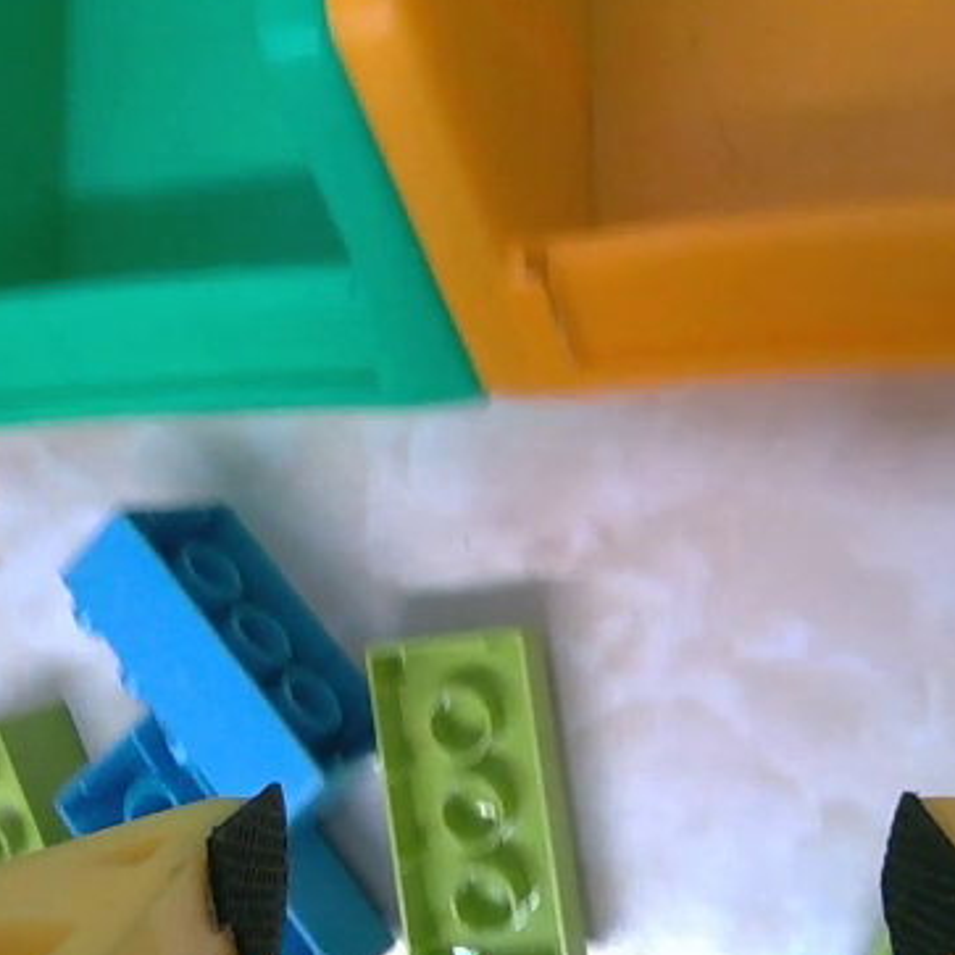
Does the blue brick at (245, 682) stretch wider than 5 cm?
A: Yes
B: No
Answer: B
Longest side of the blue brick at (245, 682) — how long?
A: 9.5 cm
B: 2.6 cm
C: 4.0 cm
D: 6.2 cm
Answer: D
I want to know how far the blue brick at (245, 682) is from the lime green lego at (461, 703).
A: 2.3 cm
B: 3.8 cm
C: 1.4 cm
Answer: B
